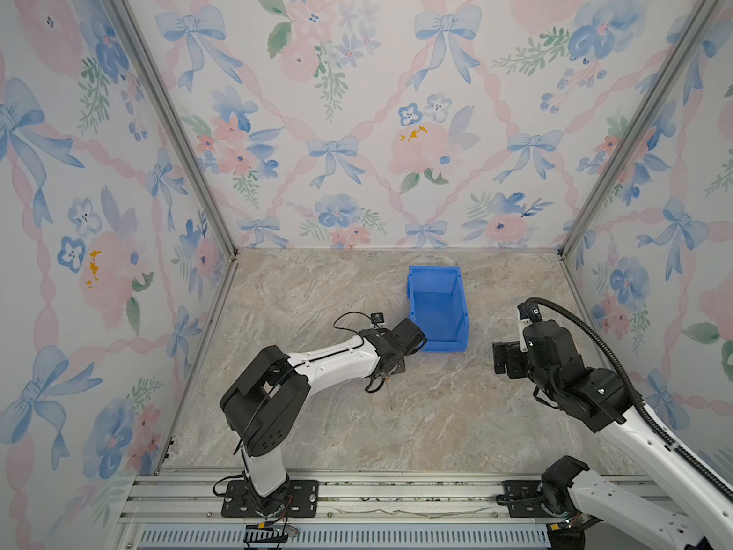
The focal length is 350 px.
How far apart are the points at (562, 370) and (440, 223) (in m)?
0.728
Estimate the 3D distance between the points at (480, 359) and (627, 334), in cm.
40.7
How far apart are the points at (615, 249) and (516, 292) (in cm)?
29.3
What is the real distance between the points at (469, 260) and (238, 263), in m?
0.797
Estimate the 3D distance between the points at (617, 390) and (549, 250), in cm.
84.8
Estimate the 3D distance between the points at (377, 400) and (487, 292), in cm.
49.7
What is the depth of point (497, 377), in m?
0.935
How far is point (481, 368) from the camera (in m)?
0.952
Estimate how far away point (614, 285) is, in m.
1.012
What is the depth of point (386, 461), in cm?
80.7
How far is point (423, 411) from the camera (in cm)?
88.0
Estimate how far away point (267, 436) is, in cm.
46.3
